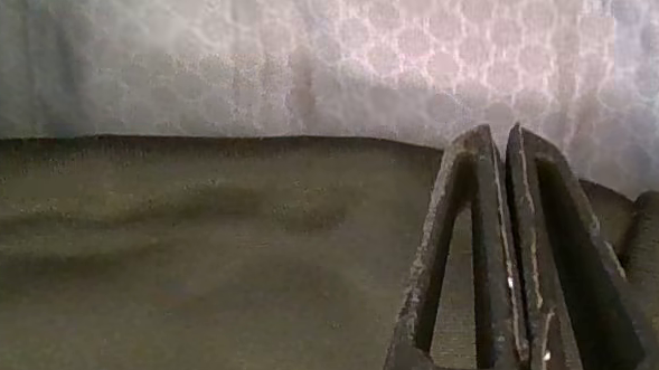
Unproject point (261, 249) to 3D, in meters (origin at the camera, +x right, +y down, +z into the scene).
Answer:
(-0.015, 0.015, 0.170)

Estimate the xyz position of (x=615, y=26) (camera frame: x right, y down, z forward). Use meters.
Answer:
(0.063, -0.035, 0.150)

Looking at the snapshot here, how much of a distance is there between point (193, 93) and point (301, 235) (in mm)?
42

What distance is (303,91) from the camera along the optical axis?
16.9cm

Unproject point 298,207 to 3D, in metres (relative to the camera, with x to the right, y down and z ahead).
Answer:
(-0.006, 0.005, 0.164)

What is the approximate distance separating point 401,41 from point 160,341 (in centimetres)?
9.1

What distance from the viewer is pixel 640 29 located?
149 mm

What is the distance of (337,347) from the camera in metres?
0.170

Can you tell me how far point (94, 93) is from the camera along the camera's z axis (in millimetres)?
180

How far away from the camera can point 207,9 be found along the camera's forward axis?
0.556ft

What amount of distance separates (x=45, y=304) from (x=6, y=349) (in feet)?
0.052

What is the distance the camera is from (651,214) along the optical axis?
0.140 m

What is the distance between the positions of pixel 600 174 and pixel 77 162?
0.373ft

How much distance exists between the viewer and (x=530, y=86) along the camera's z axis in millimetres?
156

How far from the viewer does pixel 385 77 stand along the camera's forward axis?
0.537ft

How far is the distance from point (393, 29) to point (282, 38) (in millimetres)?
26

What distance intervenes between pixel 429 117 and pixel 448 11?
0.024 meters

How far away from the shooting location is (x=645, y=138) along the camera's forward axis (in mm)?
152
